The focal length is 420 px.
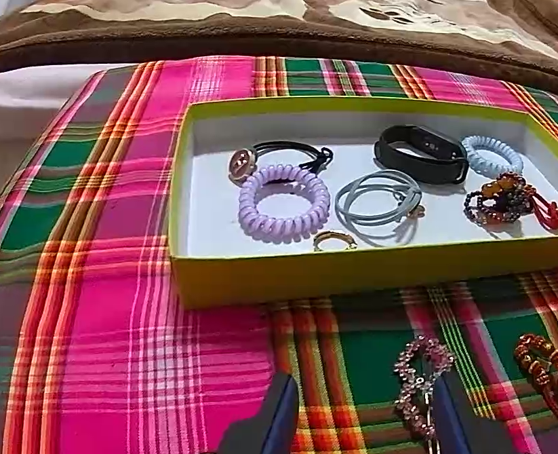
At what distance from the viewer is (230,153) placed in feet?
0.93

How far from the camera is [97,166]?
0.907 ft

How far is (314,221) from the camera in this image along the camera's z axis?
0.739 feet

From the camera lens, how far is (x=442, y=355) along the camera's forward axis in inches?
6.75

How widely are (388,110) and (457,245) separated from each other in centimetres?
15.1

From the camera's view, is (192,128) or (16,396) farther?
(192,128)

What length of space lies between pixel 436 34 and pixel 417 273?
0.74 meters

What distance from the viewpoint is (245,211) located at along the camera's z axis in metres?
0.23

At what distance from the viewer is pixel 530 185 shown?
0.26 metres

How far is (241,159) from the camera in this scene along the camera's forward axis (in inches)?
10.14

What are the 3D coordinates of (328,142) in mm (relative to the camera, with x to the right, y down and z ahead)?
(34, -61, 296)

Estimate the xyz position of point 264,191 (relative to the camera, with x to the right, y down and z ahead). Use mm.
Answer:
(-9, -21, 250)

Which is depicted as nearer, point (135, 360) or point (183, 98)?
point (135, 360)

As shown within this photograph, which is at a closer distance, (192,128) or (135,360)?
(135,360)

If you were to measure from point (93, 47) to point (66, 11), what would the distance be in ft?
0.86

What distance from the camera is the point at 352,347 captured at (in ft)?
0.58

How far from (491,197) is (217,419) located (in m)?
0.21

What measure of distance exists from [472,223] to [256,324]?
0.15 meters

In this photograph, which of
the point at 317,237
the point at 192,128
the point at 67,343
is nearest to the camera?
the point at 67,343

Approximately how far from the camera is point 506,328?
18.4cm

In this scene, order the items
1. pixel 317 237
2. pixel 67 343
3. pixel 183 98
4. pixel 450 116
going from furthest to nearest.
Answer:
1. pixel 183 98
2. pixel 450 116
3. pixel 317 237
4. pixel 67 343

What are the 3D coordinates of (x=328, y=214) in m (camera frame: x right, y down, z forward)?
(0.028, -0.007, 0.237)

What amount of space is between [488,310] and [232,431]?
0.16 m
